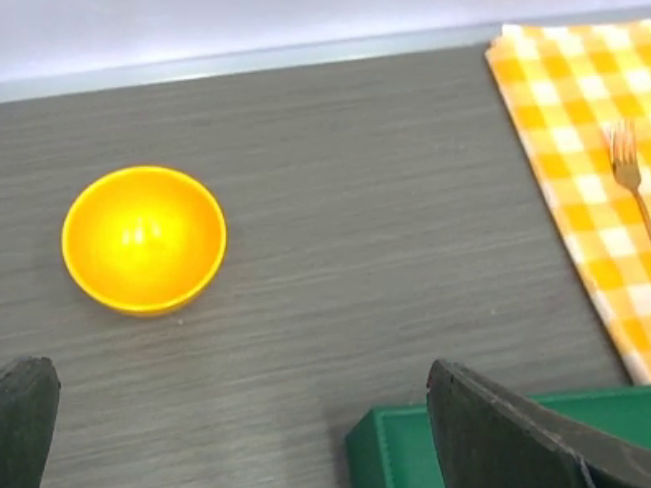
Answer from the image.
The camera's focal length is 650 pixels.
Which is further into the scene, the point at 111,416 or the point at 295,37?
the point at 295,37
How far off is the point at 218,396 from whoever took this picture?
45 centimeters
Estimate the real-world distance between the point at 295,37 and the point at 5,124.
27 centimeters
How far from the camera would you say the point at 475,254 is?
54 centimeters
which one closer to camera, the point at 564,89 or the point at 5,124?
the point at 5,124
please estimate depth for the point at 178,104
56 centimeters
In three-dimensional space, how far apart are the point at 111,416 and the point at 564,89?
49 centimeters
